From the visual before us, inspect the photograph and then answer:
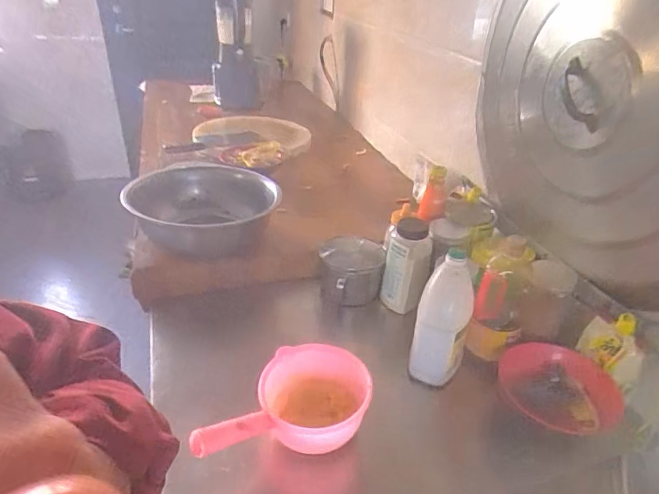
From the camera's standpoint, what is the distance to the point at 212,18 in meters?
2.100

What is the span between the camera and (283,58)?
102.37 inches

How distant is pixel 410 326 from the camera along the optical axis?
97.0 cm

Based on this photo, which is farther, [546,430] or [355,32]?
[355,32]

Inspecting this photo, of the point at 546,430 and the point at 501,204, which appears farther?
the point at 501,204

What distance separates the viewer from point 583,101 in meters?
0.722

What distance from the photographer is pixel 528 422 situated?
75.2cm

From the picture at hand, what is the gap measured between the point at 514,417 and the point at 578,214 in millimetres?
375

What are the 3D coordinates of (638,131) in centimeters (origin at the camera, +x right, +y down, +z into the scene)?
(46.3, -17.3, 67.4)

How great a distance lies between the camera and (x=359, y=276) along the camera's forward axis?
99.7 cm

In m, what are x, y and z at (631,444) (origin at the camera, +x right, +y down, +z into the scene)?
(0.452, 0.296, 0.675)

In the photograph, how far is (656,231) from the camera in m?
0.691

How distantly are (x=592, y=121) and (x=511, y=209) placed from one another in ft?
1.000

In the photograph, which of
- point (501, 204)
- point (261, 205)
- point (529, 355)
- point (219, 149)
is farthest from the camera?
point (219, 149)

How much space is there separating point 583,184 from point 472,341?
34.3 cm

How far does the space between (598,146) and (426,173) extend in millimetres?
572

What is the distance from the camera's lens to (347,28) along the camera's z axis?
72.90 inches

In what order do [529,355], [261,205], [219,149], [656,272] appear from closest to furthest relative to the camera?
[656,272]
[529,355]
[261,205]
[219,149]

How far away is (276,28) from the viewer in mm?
2628

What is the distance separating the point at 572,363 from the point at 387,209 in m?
0.699

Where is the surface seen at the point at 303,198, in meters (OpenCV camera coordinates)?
(-0.077, -0.148, 1.418)

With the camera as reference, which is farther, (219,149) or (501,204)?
(219,149)

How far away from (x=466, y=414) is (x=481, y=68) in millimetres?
747
